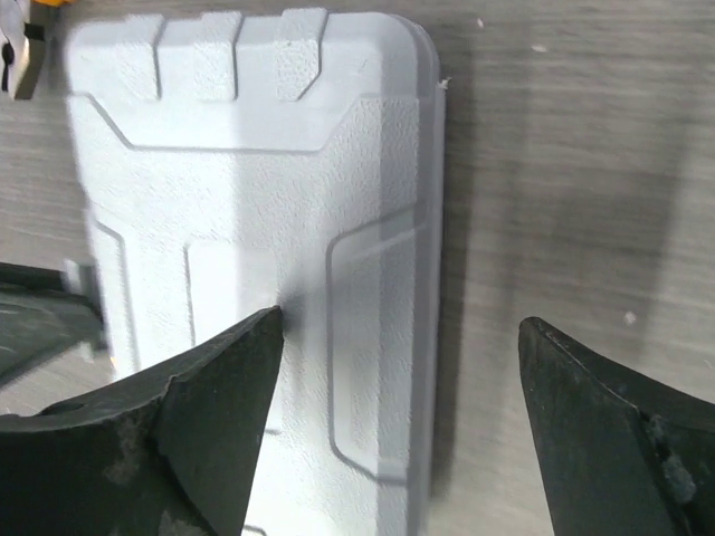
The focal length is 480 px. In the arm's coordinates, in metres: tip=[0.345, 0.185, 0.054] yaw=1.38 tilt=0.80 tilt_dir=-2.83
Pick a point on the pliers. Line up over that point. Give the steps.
Pliers: at (19, 73)
Going straight down, the gripper lands at: (398, 324)
Error right in the picture: about -0.226 m
Error up in the picture: about 0.095 m
Picture right, in the arm's axes = (cos(yaw), sin(yaw)) = (cos(1.38), sin(1.38)) = (0.190, 0.982)
Picture up, in the arm's axes = (-sin(yaw), cos(yaw)) = (-0.982, 0.190)
Move = error right * picture right + error up * picture up = -0.226 * (0.190, 0.982) + 0.095 * (-0.982, 0.190) = (-0.136, -0.204) m
Goal = tip + move = (0.345, 0.185) + (-0.136, -0.204) = (0.209, -0.019) m
Length of the move = sqrt((-0.136)^2 + (-0.204)^2) = 0.245 m
Lined up already (within 0.02 m)? 0.245 >= 0.02, so no
